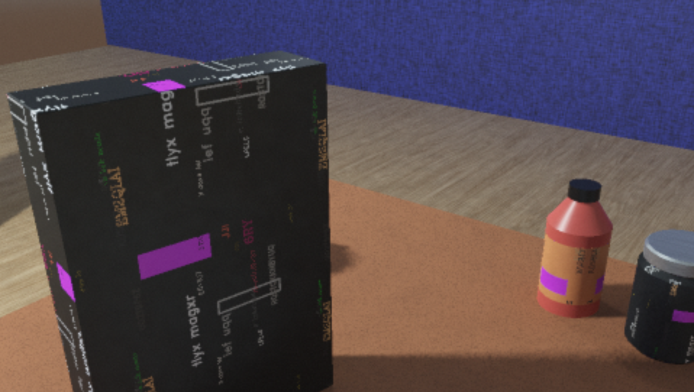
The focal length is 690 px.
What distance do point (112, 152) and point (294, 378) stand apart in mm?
248

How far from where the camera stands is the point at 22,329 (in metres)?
0.673

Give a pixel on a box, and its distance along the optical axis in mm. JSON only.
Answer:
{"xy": [184, 249], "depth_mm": 453}

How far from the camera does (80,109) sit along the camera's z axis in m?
0.384

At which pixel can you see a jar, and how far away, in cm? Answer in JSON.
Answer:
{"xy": [677, 295], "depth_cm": 57.9}

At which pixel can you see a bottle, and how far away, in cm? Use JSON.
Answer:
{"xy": [575, 252], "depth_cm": 65.3}

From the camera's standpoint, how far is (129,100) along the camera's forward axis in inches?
15.77

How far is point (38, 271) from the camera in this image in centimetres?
222.3

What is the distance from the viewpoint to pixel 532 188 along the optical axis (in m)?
2.819

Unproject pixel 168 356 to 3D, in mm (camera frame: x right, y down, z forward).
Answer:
(-121, 110, 471)

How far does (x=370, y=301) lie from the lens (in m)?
0.712

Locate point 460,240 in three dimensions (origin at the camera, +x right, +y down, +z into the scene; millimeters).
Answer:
(138, 55, 838)

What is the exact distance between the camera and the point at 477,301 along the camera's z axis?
71.0 cm

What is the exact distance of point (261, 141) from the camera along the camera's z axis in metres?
0.466
